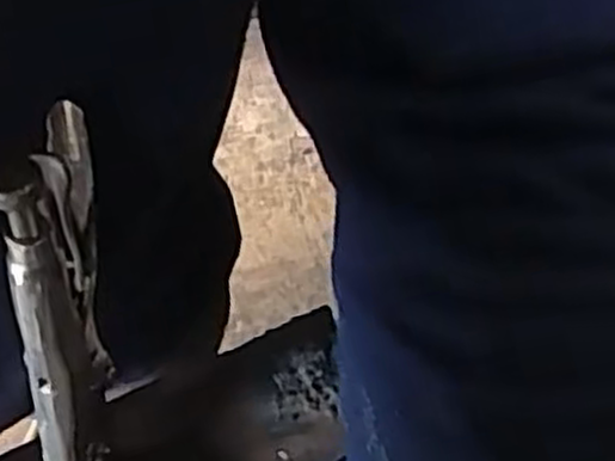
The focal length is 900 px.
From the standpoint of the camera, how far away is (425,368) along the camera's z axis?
227 mm

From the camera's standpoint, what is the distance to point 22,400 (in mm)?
322

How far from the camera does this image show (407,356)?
23.2cm

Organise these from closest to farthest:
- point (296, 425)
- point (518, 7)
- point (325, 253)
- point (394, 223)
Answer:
1. point (518, 7)
2. point (394, 223)
3. point (296, 425)
4. point (325, 253)

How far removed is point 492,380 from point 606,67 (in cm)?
7.8

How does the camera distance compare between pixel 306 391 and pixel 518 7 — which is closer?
pixel 518 7

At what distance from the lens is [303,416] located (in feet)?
1.246

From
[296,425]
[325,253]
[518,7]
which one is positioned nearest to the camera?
[518,7]

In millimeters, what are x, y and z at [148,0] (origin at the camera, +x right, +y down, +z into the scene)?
(-36, -52, 207)

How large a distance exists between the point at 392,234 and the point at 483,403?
0.055 meters

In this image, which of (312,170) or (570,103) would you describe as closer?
(570,103)

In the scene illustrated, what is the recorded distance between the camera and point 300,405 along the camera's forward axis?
0.381 metres

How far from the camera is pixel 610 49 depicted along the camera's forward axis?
20.9 cm

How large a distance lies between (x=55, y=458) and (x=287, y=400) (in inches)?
4.62

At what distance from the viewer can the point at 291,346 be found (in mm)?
384

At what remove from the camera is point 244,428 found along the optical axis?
14.89 inches

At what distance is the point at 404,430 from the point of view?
227 mm

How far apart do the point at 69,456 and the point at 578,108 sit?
191mm

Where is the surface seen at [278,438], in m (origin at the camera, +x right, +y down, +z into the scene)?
(-0.012, 0.088, 0.378)

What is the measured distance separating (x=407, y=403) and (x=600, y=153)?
76 millimetres

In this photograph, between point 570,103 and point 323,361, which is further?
point 323,361

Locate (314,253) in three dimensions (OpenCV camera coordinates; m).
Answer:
(0.010, 0.034, 1.306)
